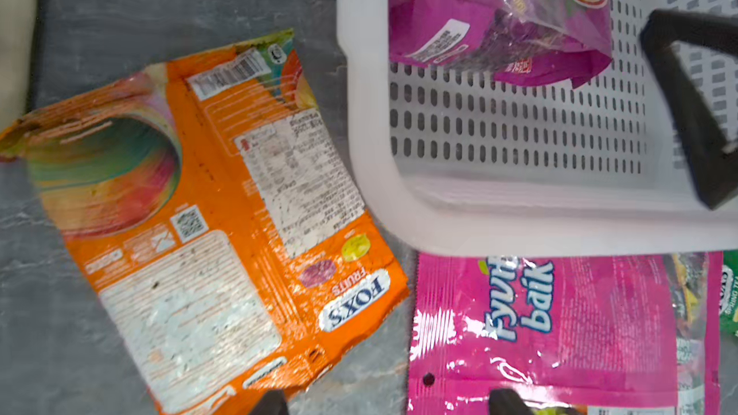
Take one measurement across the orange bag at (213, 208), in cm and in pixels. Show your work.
Real size ≈ 16.1 cm
Opposite edges: (134, 74), (315, 379)
Apparent size = √((315 - 134)² + (379 - 74)²) = 355 px
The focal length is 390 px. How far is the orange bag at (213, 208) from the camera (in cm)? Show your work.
Distance from the camera = focal length · real size / apparent size = 390 · 16.1 / 355 = 17.7 cm
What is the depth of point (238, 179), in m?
0.176
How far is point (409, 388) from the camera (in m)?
0.233
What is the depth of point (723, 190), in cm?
14.3
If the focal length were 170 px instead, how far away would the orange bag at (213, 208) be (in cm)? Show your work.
Distance from the camera = focal length · real size / apparent size = 170 · 16.1 / 355 = 7.7 cm
